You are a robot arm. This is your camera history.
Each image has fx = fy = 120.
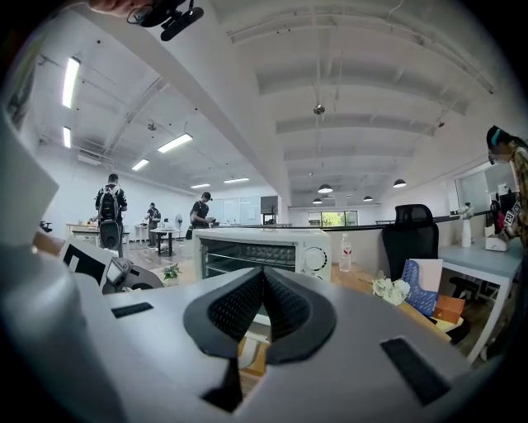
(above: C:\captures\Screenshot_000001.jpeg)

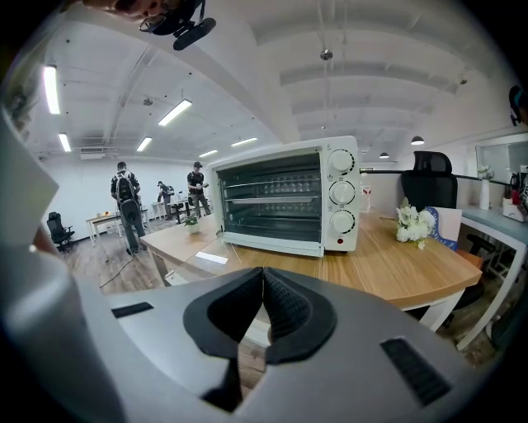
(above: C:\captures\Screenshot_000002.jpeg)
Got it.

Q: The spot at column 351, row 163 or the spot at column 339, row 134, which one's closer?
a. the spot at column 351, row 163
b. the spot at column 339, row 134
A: a.
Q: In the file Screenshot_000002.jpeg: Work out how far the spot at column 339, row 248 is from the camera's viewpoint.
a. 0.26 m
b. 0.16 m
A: a.
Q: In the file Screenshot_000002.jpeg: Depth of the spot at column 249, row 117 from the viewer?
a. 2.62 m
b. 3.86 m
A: b.
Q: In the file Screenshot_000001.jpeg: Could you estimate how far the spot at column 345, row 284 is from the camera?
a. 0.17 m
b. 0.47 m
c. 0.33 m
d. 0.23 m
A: b.
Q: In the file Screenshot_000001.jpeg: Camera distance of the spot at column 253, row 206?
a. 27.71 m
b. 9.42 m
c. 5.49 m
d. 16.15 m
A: c.
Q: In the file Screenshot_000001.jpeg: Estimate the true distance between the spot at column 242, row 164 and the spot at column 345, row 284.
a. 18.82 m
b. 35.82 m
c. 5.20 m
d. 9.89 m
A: c.
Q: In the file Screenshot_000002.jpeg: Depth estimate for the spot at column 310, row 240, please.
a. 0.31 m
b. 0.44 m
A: a.
